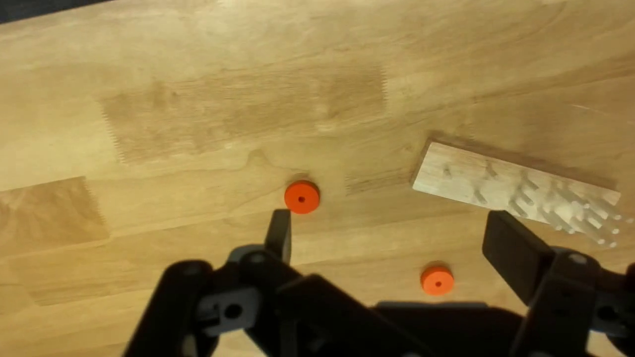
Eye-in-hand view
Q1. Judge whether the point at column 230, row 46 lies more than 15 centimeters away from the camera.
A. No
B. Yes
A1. B. Yes

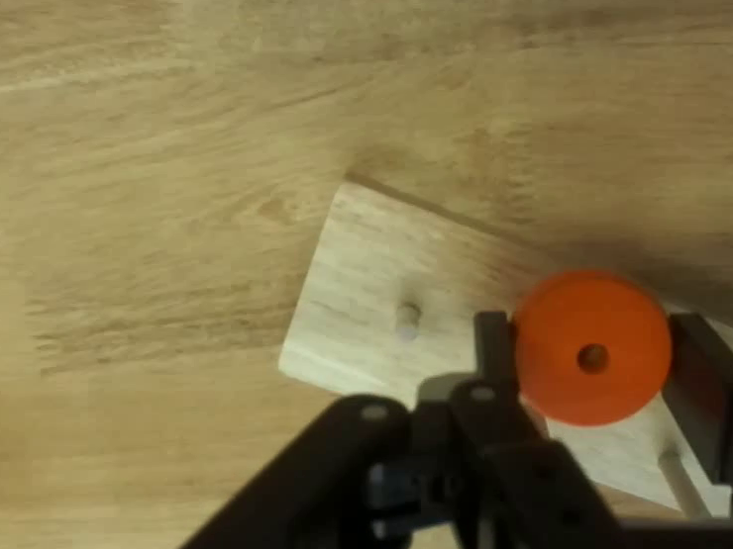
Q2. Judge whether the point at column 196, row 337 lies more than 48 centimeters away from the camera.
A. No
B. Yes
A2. A. No

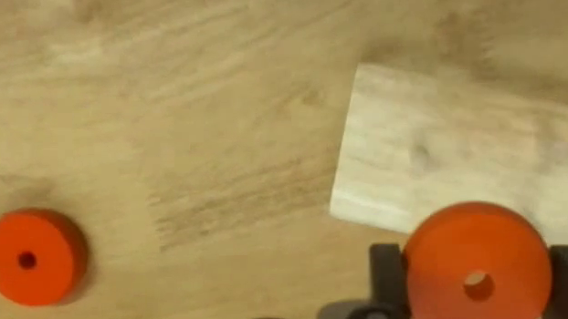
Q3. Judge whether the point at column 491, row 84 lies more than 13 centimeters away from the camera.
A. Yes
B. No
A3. A. Yes

